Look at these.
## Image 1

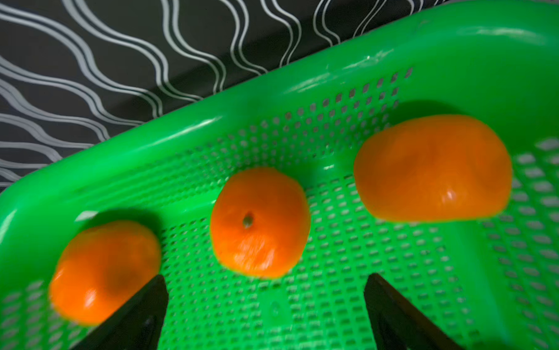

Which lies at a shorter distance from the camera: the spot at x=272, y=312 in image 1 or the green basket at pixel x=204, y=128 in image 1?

the green basket at pixel x=204, y=128 in image 1

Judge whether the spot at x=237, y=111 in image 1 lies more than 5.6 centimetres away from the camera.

yes

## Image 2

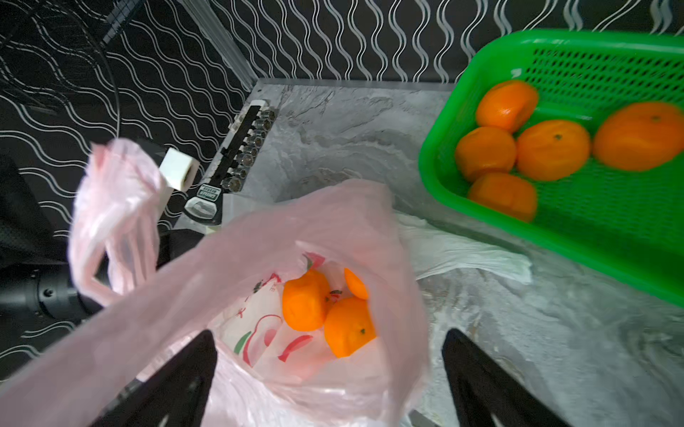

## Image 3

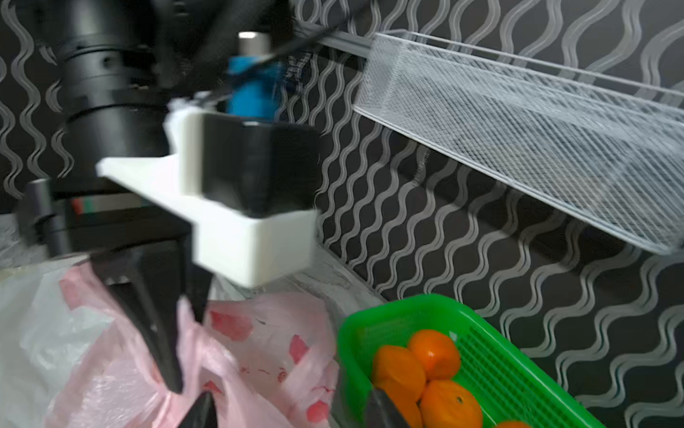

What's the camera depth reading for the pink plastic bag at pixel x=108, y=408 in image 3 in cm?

around 16.3 centimetres

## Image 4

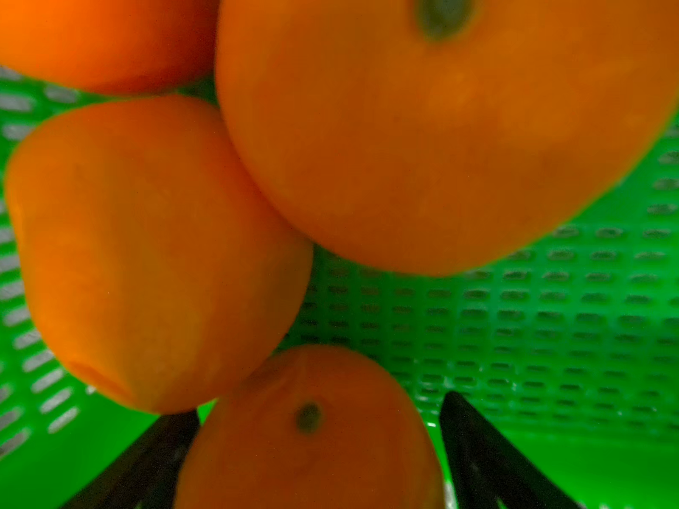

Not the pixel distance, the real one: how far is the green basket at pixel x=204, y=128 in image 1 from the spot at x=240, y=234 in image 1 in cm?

around 6.6 centimetres

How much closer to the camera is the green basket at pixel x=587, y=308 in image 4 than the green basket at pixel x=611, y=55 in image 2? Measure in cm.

19.8 centimetres

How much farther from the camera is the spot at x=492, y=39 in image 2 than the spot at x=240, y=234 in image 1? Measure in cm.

26.1 centimetres

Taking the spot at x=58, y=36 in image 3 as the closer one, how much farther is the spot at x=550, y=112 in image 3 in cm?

around 24.0 centimetres

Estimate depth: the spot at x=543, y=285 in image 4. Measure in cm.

around 9.5 centimetres

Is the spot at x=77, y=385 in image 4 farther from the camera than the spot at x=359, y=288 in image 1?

no

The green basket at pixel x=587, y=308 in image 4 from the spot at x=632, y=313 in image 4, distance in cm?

around 1.2 centimetres

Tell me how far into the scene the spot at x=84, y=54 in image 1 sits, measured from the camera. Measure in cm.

around 16.1 centimetres

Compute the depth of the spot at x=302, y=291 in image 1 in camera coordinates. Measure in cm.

around 17.5 centimetres

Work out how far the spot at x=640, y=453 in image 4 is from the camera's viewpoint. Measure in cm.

around 11.0 centimetres

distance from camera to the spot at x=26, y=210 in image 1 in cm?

around 13.9 centimetres

